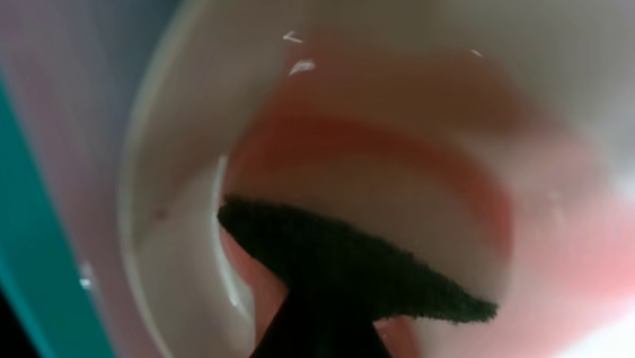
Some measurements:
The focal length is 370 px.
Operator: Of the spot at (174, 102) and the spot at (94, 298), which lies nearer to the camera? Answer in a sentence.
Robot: From the camera's viewpoint, the closer of the spot at (174, 102) and the spot at (94, 298) is the spot at (174, 102).
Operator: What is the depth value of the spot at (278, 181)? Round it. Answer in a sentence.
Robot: Relative to the camera, the spot at (278, 181) sits at a depth of 3 inches.
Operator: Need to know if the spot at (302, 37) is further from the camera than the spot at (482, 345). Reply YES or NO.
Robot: NO.
